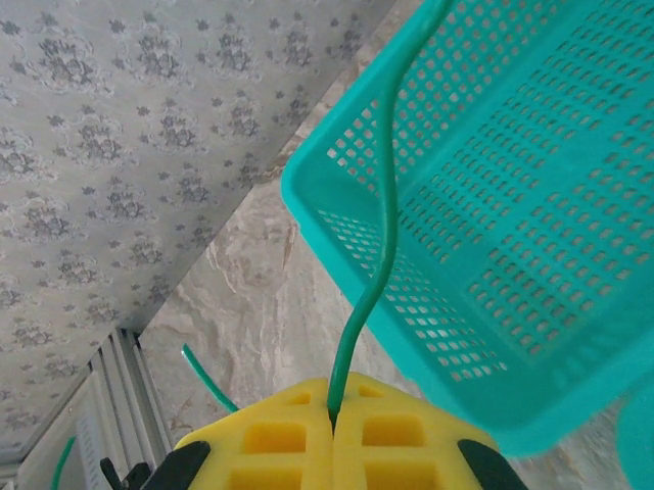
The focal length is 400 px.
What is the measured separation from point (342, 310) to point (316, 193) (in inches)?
4.76

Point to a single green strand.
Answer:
[387,205]

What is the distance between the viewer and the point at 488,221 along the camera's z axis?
32.6 cm

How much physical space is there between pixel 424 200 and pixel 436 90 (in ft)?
0.31

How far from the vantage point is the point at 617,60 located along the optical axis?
0.31 m

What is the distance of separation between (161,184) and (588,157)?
0.47m

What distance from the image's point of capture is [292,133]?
57.9 centimetres

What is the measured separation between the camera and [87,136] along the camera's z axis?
1.423ft

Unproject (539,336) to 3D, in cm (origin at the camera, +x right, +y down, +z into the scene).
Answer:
(14.9, 6.5, 28.1)

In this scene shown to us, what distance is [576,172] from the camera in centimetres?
29.9

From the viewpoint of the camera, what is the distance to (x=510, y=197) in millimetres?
322

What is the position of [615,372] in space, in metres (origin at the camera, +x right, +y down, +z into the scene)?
(0.124, 0.055, 0.171)

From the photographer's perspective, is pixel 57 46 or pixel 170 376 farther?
pixel 170 376

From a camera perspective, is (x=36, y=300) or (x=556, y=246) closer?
(x=556, y=246)

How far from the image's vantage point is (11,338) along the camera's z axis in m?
0.53

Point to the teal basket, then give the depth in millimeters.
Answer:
(532, 205), 310 millimeters

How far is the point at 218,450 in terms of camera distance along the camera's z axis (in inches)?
2.43

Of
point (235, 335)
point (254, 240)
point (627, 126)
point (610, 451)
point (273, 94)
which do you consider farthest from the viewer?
point (273, 94)

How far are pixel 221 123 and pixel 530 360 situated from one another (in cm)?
43.5
